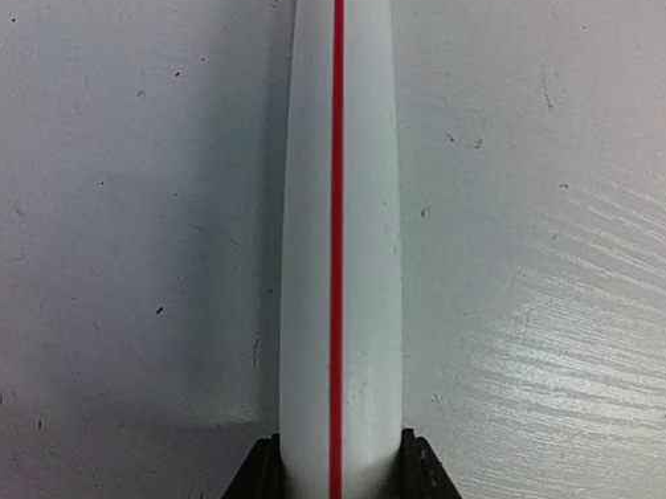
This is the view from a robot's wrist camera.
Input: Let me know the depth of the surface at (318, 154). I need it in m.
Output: 0.106 m.
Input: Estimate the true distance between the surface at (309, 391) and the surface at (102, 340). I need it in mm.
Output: 61 mm.
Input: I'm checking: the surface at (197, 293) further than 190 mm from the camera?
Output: No.
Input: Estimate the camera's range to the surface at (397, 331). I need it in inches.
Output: 3.9 in.
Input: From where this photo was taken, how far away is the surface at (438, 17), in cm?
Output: 12.1 cm.
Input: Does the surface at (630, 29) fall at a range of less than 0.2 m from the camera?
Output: Yes.
